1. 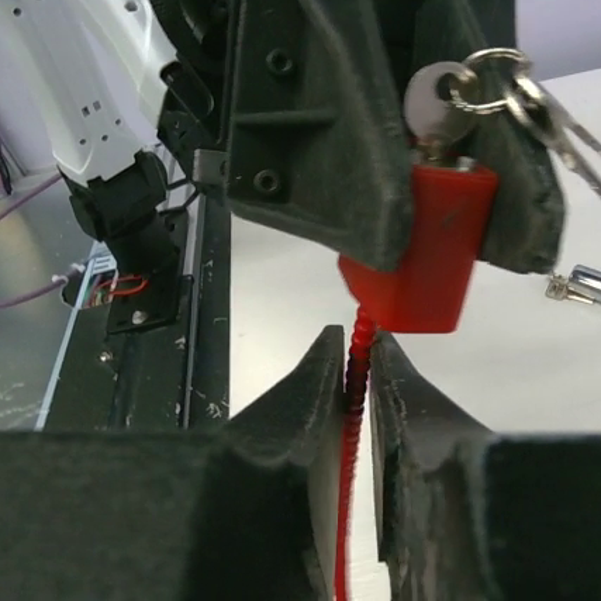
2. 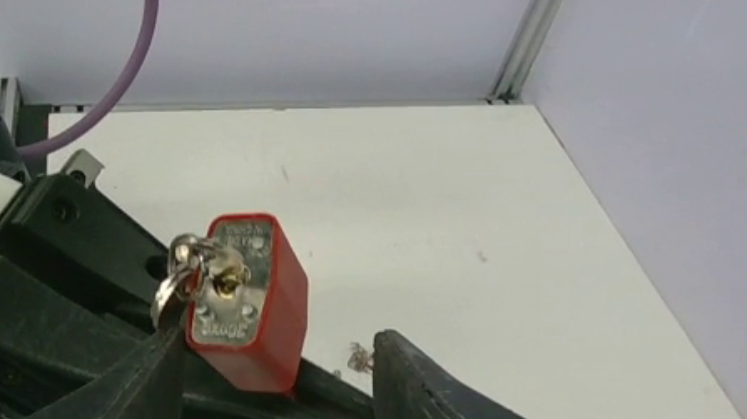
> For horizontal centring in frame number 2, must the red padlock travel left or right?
Right.
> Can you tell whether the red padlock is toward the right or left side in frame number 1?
Right.
